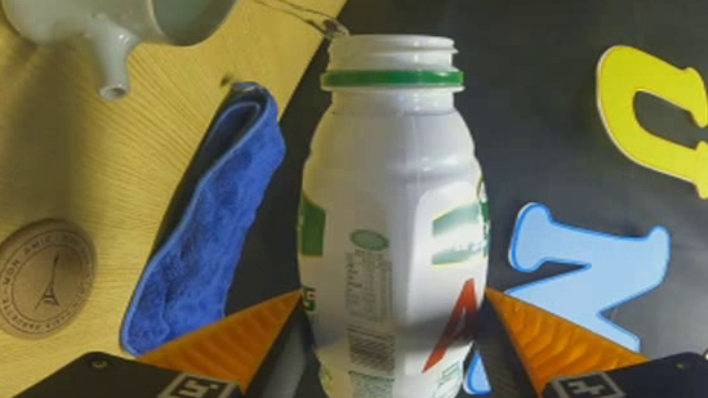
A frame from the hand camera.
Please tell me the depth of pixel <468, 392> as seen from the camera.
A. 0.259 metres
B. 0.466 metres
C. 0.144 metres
B.
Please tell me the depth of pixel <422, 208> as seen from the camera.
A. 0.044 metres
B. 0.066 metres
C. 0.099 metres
C.
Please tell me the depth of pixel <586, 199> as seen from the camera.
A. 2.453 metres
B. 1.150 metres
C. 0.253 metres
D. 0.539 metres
D.
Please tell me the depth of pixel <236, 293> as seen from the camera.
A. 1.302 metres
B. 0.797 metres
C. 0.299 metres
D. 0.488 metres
D.
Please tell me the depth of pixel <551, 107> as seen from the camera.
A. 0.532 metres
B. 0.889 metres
A.
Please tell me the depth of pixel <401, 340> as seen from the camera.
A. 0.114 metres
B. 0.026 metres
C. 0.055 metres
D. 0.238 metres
A.
